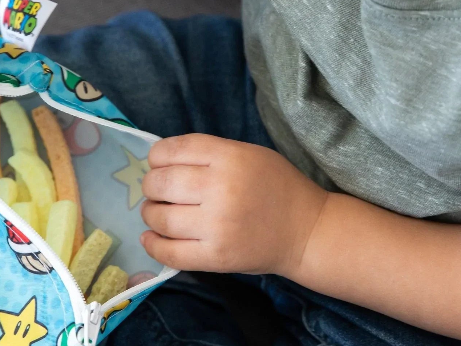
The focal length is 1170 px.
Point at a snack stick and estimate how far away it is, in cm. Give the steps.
Pixel: (60, 165)
Edge pixels: (42, 105), (81, 243)
Size in pixels = √((81 - 42)² + (243 - 105)²) = 143 px
Actual size ≈ 6.7 cm
Depth = focal length · actual size / size in pixels = 1170 · 6.7 / 143 = 54.8 cm
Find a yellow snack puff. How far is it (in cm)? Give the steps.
Pixel: (36, 183)
Edge pixels: (24, 150), (44, 235)
Size in pixels = √((44 - 24)² + (235 - 150)²) = 87 px
Actual size ≈ 4.0 cm
Depth = focal length · actual size / size in pixels = 1170 · 4.0 / 87 = 53.8 cm
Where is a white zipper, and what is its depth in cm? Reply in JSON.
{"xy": [9, 214], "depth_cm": 49.3}
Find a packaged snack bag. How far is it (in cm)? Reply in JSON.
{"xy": [44, 211], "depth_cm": 53.3}
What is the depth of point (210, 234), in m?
0.513
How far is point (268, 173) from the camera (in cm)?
52.0
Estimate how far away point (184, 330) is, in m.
0.575
